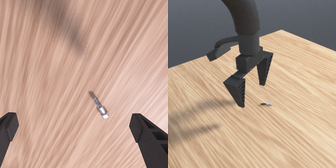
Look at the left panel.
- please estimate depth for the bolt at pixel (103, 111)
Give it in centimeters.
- 19.0 cm.
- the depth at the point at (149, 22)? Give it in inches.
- 5.7 in.
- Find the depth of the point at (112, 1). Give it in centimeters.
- 13.4 cm.
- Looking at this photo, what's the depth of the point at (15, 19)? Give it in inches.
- 5.3 in.
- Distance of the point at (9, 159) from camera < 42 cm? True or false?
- True.
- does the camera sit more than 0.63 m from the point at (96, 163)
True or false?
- False.
